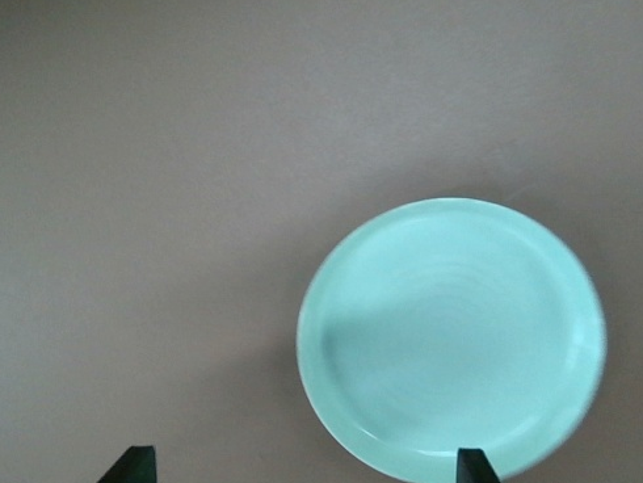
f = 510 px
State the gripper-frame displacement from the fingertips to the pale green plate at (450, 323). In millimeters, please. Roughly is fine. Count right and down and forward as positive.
[+79, -13, +156]
